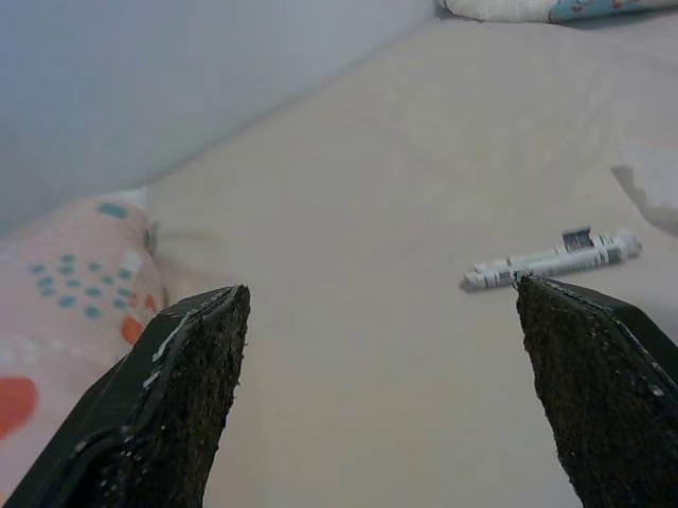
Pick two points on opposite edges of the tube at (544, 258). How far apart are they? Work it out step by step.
Physical size ≈ 15.2 cm
Opposite edges: (462, 278), (635, 237)
Size in pixels = √((635 - 462)² + (278 - 237)²) = 178 px
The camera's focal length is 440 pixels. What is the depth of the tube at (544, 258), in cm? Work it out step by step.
Distance = focal length × physical size / size in pixels = 440 × 15.2 / 178 = 37.6 cm
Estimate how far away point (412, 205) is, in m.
0.533
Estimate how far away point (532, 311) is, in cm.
9.9
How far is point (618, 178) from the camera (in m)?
0.442
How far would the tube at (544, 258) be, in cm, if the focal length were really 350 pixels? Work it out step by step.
Distance = focal length × physical size / size in pixels = 350 × 15.2 / 178 = 29.9 cm
